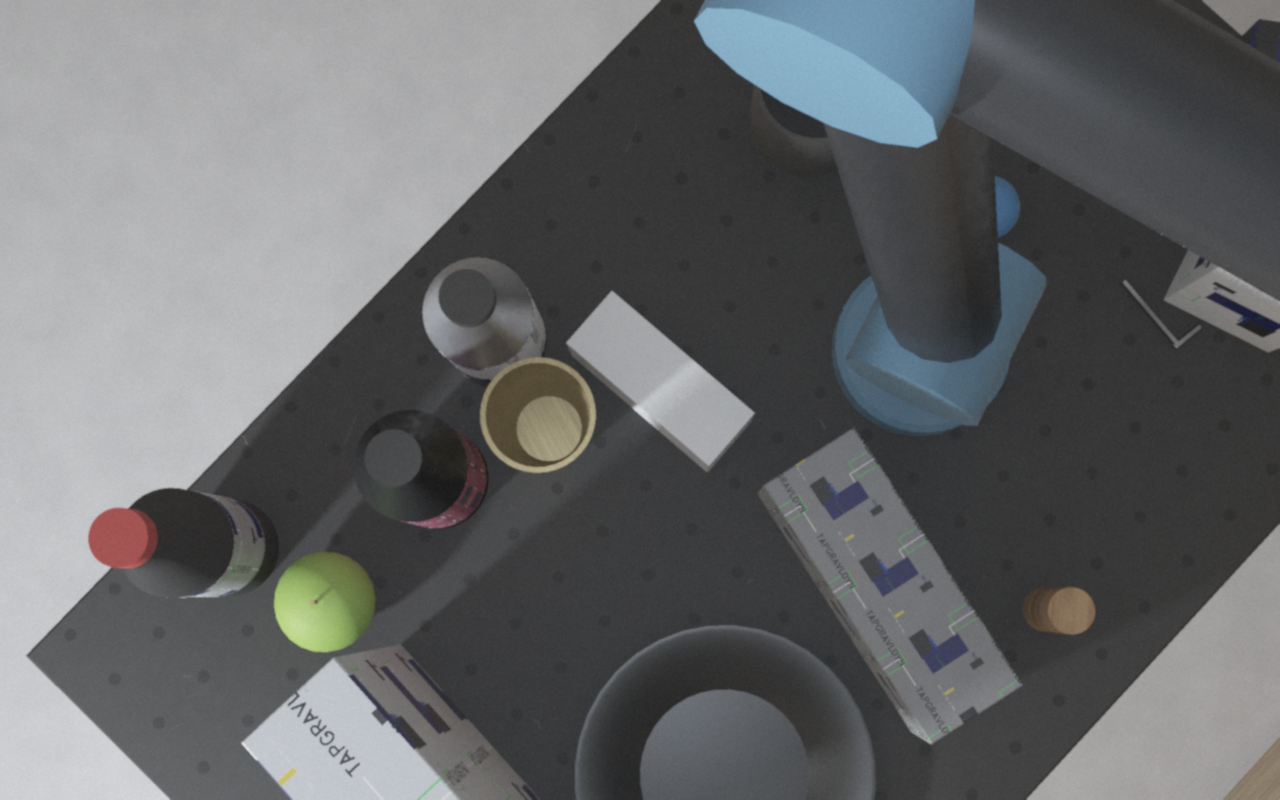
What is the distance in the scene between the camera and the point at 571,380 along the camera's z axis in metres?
1.07

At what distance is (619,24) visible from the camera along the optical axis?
190.7 cm

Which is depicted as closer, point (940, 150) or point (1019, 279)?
point (940, 150)

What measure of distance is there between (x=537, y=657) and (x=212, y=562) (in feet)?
0.74

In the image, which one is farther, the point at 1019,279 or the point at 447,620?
the point at 447,620

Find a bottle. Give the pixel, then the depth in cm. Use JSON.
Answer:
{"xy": [420, 470], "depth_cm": 96.2}

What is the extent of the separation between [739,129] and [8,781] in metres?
1.12

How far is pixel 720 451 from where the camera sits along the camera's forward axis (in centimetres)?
107.7

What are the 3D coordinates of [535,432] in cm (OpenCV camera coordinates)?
(-6.5, 2.0, 113.9)

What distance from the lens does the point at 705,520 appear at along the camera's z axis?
1.14 m

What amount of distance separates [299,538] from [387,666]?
5.81 inches

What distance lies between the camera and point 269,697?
1.13 metres

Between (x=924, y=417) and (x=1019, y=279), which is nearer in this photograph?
(x=1019, y=279)

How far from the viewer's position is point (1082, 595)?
1048mm

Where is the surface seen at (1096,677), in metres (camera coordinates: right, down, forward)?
(0.279, 0.170, 1.120)

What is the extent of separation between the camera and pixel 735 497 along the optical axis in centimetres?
113.7

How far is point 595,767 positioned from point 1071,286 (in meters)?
0.42

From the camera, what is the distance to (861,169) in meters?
0.68
